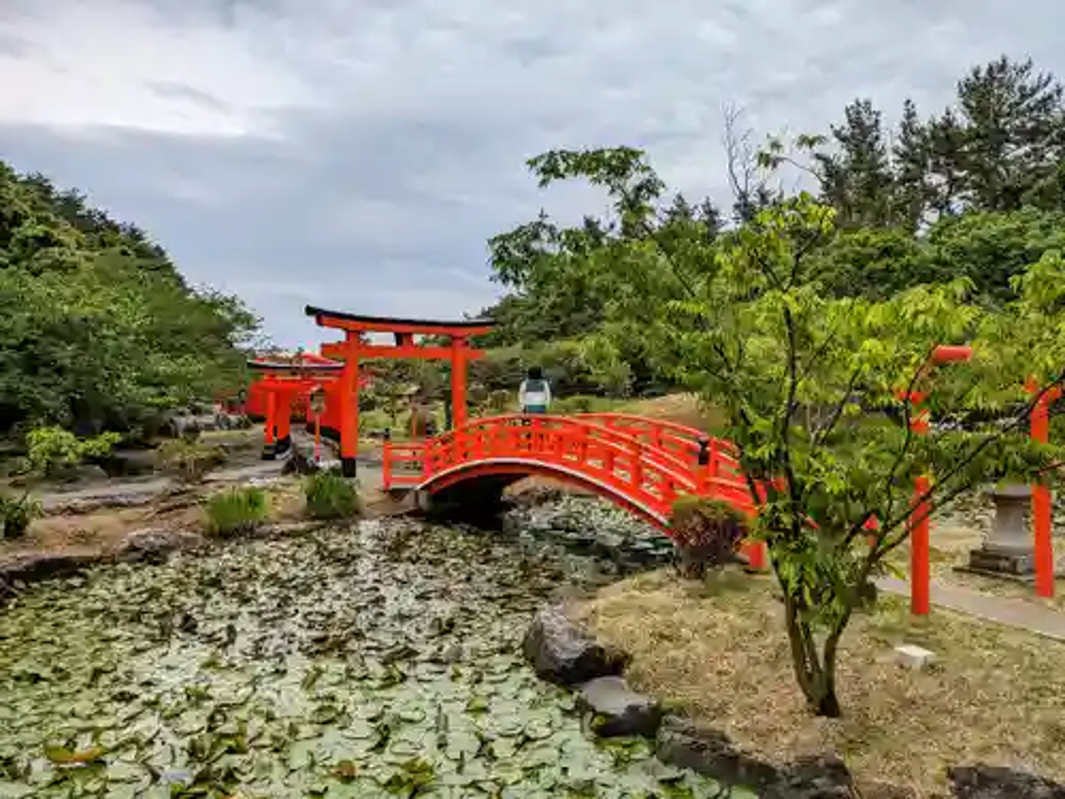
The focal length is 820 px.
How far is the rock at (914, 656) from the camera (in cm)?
547.3
